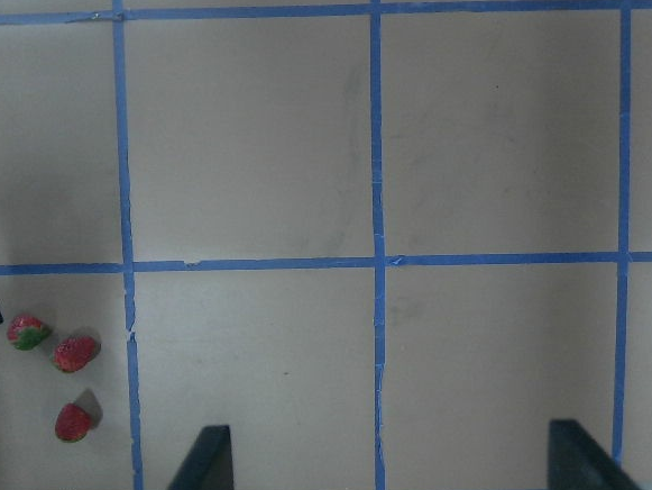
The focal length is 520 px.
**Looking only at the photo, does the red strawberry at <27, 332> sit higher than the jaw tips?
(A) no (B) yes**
(B) yes

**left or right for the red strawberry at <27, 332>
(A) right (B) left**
(B) left

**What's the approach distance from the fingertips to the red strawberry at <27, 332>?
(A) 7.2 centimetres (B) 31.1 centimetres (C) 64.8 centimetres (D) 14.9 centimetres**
(B) 31.1 centimetres

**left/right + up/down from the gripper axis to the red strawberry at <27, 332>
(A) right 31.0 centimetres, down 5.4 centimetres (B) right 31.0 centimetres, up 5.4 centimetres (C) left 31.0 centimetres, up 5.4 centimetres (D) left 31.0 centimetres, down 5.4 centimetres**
(D) left 31.0 centimetres, down 5.4 centimetres

